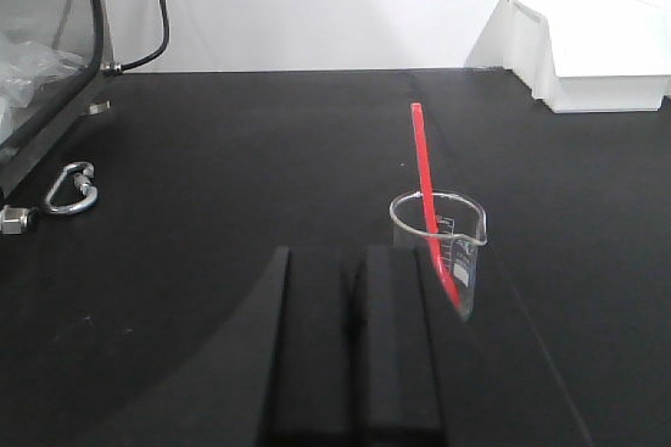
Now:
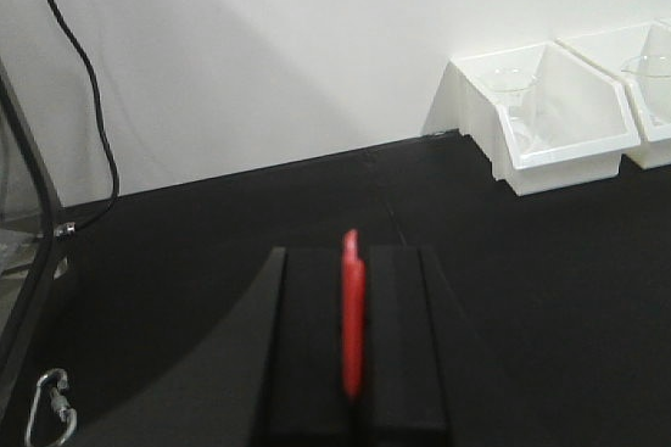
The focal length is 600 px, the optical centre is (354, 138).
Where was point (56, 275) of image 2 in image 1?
[94, 108]
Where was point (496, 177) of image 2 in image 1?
[535, 97]
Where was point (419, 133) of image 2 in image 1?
[462, 64]
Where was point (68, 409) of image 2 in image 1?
[90, 186]
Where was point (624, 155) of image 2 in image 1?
[667, 94]
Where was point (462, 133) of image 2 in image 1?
[505, 67]
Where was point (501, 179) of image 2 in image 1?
[539, 99]
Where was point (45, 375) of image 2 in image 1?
[72, 165]
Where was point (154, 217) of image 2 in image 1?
[194, 87]
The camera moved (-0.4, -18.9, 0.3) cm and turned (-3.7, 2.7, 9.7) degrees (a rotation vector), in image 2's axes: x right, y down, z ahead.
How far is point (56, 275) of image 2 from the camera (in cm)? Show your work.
Same point in image 1: (94, 108)
Lens distortion: small
Corrected for the turn = (94, 108) rotated by (3.7, -2.7, -9.7) degrees = (54, 116)
Shift in y = 116 - 275 = -159 px
Pixels from centre = 116 - 138 = -22 px
Depth = (focal length * move down - pixels from centre * move ahead) / shift = (600 * (-18.9) - (-22) * 0.3) / (-159) = (-11340 - (-6.6)) / (-159) = -11333.4 / (-159) = 71.3 cm
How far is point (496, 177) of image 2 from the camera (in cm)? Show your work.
Same point in image 1: (535, 97)
Lens distortion: small
Corrected for the turn = (535, 97) rotated by (3.7, -2.7, -9.7) degrees = (493, 31)
Shift in y = 31 - 177 = -146 px
Pixels from centre = 31 - 138 = -107 px
Depth = (focal length * move down - pixels from centre * move ahead) / shift = (600 * (-18.9) - (-107) * 0.3) / (-146) = (-11340 - (-32.1)) / (-146) = -11307.9 / (-146) = 77.5 cm
